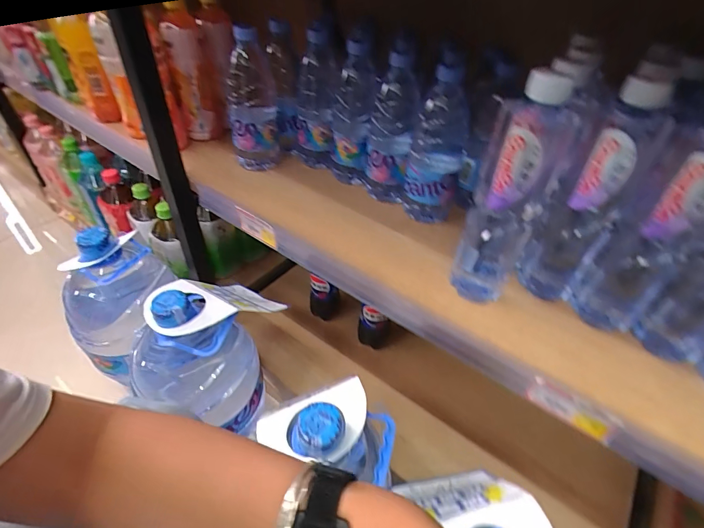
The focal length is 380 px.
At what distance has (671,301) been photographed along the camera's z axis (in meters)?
0.357

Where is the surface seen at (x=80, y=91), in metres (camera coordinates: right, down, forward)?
(-0.518, -0.329, 0.717)

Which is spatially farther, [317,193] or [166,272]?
[166,272]

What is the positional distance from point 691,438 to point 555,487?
1.226 feet

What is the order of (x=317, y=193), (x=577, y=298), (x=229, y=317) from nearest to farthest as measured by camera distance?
(x=577, y=298)
(x=229, y=317)
(x=317, y=193)

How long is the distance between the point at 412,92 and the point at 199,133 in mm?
412

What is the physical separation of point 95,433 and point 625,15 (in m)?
0.689

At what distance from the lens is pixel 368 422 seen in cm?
43.0

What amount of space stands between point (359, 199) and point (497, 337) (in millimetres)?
291

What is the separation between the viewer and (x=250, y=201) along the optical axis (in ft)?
1.872

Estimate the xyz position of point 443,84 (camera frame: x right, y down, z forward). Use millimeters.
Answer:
(108, -213, 446)

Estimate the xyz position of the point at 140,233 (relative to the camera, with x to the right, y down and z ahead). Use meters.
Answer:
(-0.421, -0.061, 0.747)

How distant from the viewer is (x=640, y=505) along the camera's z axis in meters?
0.549

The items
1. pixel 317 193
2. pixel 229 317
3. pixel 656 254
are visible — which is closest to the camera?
pixel 656 254

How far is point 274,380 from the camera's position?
74.7cm

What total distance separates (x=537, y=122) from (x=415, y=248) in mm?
214

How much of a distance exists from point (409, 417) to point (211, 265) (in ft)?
1.903

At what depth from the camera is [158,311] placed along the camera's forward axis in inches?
19.62

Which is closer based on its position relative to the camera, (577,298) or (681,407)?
(681,407)

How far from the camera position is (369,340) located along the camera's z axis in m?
0.774

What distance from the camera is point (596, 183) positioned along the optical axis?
1.106 ft

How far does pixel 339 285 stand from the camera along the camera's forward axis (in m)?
0.468

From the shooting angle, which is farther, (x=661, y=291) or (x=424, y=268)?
(x=424, y=268)
